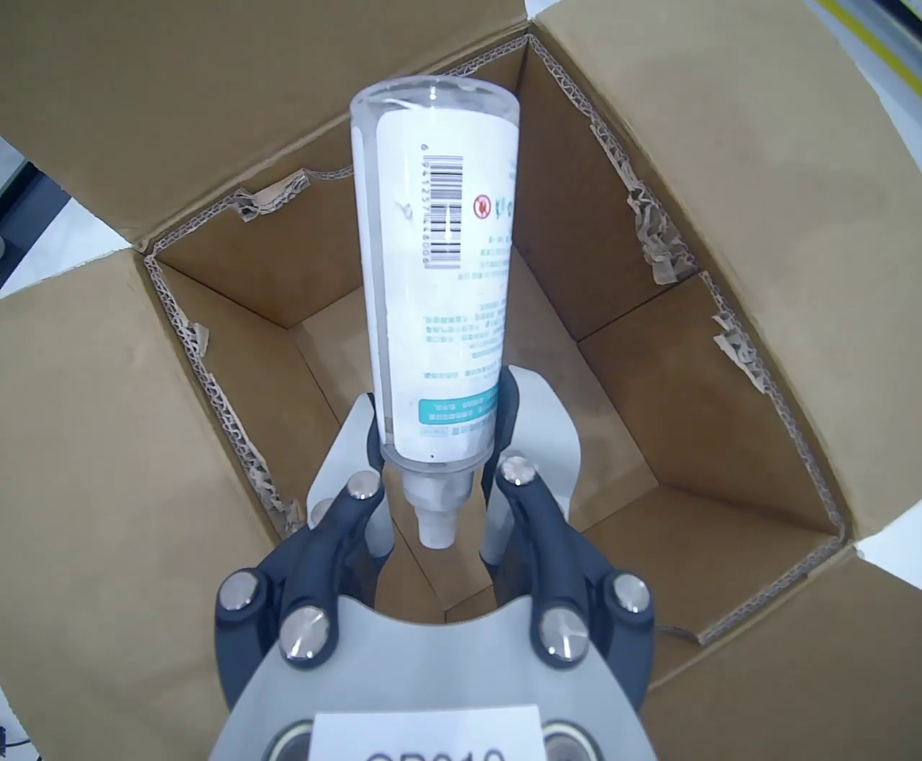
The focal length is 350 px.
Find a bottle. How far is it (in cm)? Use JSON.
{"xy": [433, 143], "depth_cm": 6.8}
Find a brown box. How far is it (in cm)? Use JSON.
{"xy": [709, 146], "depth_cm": 15.1}
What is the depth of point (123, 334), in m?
0.162
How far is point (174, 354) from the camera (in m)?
0.166
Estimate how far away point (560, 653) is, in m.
0.054
